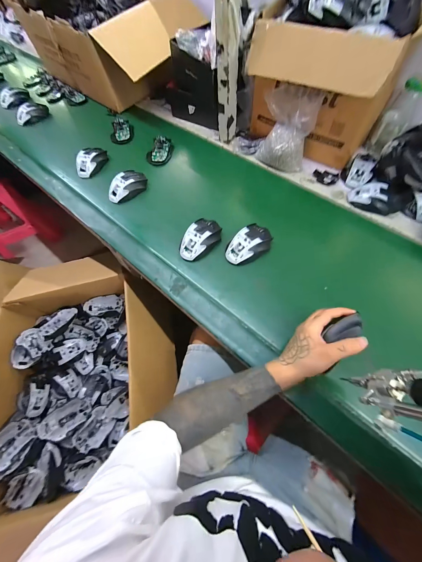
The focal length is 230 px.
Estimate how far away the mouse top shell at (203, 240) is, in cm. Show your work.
Opposite edges: (180, 256), (217, 222)
Real size ≈ 11.6 cm
Size in the image = √((217 - 180)² + (256 - 222)²) = 50 px
Distance from the camera = focal length · real size / size in the image = 230 · 11.6 / 50 = 53.4 cm
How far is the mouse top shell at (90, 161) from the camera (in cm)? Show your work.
Opposite edges: (75, 161), (108, 161)
Real size ≈ 9.8 cm
Size in the image = 108 - 75 = 33 px
Distance from the camera = focal length · real size / size in the image = 230 · 9.8 / 33 = 68.3 cm
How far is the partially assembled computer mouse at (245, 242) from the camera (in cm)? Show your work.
Opposite edges: (225, 258), (269, 231)
Real size ≈ 11.7 cm
Size in the image = √((269 - 225)² + (258 - 231)²) = 52 px
Distance from the camera = focal length · real size / size in the image = 230 · 11.7 / 52 = 51.8 cm
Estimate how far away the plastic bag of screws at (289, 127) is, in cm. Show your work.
Opposite edges: (298, 85), (272, 168)
Real size ≈ 22.1 cm
Size in the image = √((298 - 272)² + (168 - 85)²) = 87 px
Distance from the camera = focal length · real size / size in the image = 230 · 22.1 / 87 = 58.4 cm
